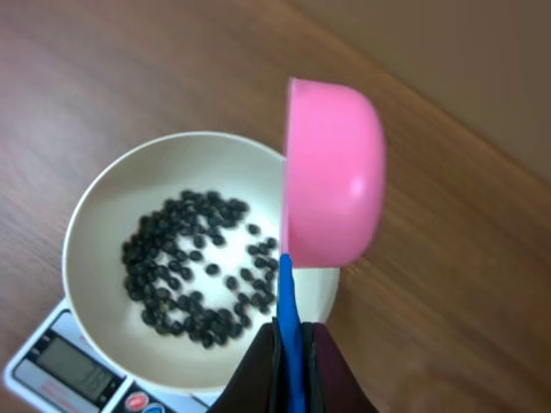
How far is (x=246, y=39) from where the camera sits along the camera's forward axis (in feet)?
1.432

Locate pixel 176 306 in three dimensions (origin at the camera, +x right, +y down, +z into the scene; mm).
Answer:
(-73, 75, 280)

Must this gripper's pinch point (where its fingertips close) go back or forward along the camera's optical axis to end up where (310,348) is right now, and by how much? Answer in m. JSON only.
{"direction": "back", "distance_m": 0.018}

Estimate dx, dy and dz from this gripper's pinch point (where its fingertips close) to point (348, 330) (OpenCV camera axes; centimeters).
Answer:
(6.3, 8.0, 24.6)

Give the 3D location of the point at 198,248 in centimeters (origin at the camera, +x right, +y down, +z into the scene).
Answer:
(-6.1, 3.3, 29.9)

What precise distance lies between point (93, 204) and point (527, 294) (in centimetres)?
43.1

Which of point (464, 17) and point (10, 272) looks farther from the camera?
point (464, 17)

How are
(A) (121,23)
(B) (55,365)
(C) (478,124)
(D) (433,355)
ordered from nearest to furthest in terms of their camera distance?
(B) (55,365) → (D) (433,355) → (A) (121,23) → (C) (478,124)

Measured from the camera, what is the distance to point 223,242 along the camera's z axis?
30.4 centimetres

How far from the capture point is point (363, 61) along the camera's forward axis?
0.461 metres

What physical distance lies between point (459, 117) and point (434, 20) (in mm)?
128

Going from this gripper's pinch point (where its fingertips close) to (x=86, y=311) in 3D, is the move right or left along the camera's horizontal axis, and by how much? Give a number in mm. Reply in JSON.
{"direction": "left", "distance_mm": 114}

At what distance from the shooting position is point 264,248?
306 millimetres

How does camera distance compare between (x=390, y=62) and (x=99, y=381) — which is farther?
(x=390, y=62)

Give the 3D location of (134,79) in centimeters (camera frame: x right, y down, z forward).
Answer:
(-14.4, -13.1, 38.9)

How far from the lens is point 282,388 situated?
0.251 ft

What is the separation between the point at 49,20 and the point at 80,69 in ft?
0.226

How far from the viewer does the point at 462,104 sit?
0.442 m

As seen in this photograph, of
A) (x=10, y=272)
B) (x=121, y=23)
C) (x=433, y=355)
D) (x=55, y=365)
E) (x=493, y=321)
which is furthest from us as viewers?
(x=121, y=23)

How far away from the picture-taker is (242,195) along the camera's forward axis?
0.307 meters

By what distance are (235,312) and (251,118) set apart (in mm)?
209

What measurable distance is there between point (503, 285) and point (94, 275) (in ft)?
1.291

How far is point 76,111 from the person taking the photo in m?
0.365

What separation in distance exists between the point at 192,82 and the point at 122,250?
0.209 metres

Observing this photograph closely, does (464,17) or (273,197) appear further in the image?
(464,17)

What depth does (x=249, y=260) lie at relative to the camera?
30.3 centimetres

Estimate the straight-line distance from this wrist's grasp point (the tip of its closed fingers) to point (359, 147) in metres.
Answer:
0.064
